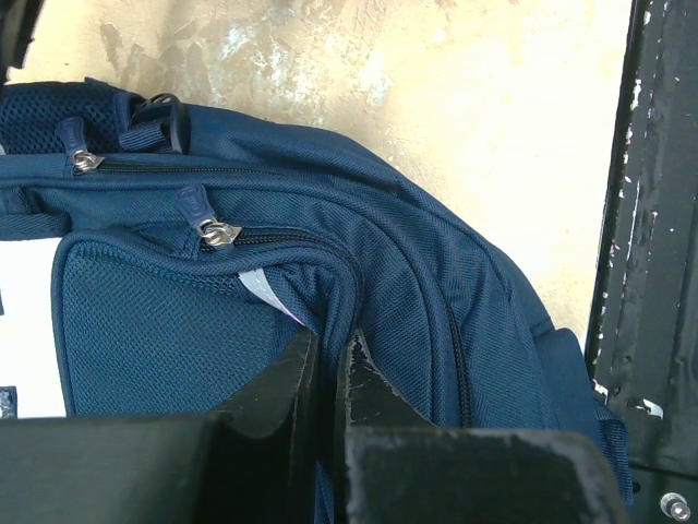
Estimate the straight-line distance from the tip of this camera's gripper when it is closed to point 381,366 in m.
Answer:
0.020

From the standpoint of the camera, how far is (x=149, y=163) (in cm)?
18.9

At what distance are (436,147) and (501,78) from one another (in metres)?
0.057

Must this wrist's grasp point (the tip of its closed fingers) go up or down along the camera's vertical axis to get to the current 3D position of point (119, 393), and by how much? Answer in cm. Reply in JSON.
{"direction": "down", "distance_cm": 2.7}

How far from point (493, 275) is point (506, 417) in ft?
0.171

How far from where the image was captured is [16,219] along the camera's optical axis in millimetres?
187

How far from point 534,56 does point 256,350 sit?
0.766ft

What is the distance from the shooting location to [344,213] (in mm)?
155

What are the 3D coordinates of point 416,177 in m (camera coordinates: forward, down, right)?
(0.260, -0.054, 0.037)

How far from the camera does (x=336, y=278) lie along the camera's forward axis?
13.6cm

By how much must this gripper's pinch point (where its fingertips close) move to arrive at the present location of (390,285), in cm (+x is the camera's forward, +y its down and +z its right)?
(0.0, -1.7, 2.0)

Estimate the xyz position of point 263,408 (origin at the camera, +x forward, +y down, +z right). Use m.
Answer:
(0.078, 0.026, -0.017)

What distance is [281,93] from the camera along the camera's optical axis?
272 millimetres

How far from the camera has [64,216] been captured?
0.190 m

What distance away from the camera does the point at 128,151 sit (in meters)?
0.202

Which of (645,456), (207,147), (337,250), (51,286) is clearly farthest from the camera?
(645,456)

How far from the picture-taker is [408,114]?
261 millimetres

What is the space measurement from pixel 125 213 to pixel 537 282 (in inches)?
8.57

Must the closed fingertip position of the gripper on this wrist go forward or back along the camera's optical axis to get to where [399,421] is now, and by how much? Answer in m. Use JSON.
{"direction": "back", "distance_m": 0.075}

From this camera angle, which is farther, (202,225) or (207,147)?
(207,147)

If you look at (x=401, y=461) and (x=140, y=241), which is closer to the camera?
(x=401, y=461)

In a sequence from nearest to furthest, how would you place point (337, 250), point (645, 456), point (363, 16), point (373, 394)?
point (373, 394) → point (337, 250) → point (645, 456) → point (363, 16)

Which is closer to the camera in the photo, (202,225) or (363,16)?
(202,225)

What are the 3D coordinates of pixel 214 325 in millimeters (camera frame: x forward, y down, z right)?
(155, 22, -52)

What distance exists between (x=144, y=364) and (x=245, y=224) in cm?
6.8

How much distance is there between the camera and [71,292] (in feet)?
0.552

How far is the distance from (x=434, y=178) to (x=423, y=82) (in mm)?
60
